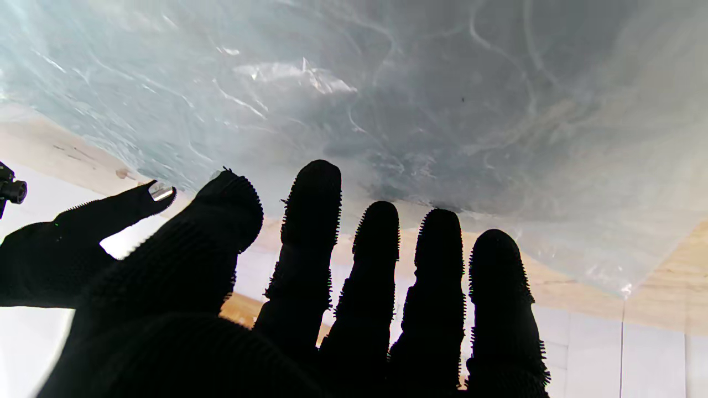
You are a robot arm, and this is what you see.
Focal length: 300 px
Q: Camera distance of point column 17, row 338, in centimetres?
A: 108.0
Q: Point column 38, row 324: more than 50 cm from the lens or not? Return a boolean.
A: true
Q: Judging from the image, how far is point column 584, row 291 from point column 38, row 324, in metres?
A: 1.647
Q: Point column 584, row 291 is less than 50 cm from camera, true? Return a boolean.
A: true
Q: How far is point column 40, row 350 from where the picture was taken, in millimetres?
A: 1119
